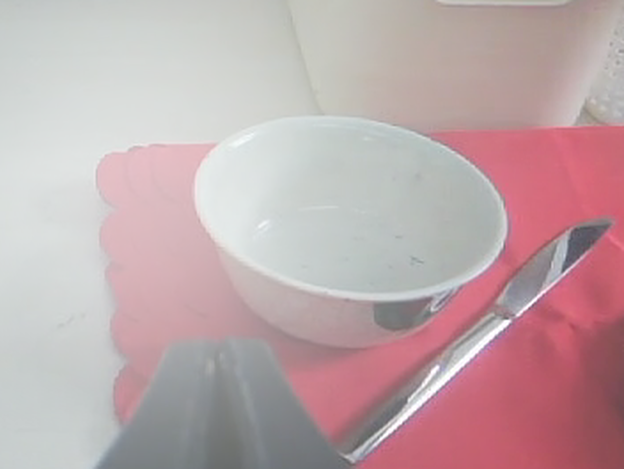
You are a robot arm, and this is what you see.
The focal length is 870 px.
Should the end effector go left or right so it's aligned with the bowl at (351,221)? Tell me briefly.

The side of the gripper that the bowl at (351,221) is on is the right.

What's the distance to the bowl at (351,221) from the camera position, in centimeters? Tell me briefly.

The distance between the lens and the bowl at (351,221) is 40.5 centimetres.

